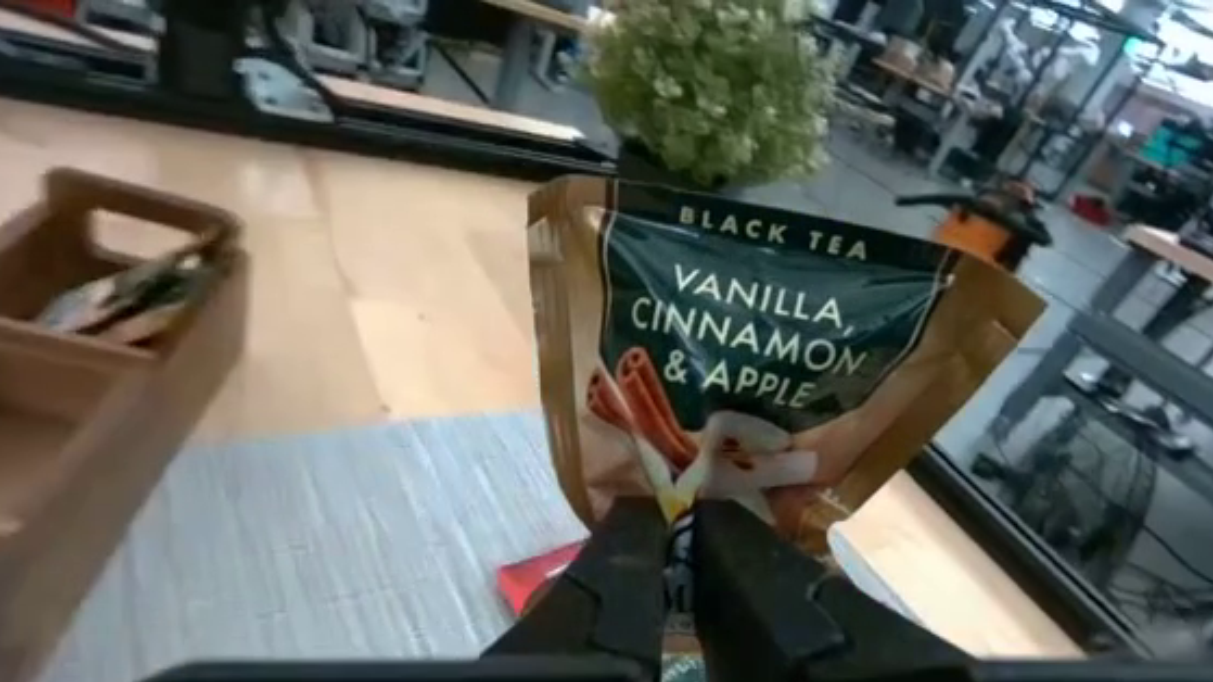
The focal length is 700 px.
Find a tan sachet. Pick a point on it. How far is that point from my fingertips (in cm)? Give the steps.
Where the fingertips would meet: at (672, 516), depth ≈ 10.9 cm
Tan sachet: at (771, 339), depth ≈ 10.5 cm
Ahead = object depth - fingertip depth = 10.5 - 10.9 = -0.4 cm
Right of the fingertips ≈ 1.4 cm
Down from the fingertips ≈ -2.7 cm
Straight-line distance = sqrt(ahead^2 + right^2 + down^2) = sqrt((-0.4)^2 + 1.4^2 + (-2.7)^2) = 3.1 cm
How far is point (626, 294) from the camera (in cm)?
10.5
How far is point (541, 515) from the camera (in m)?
0.298
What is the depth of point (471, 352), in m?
0.378
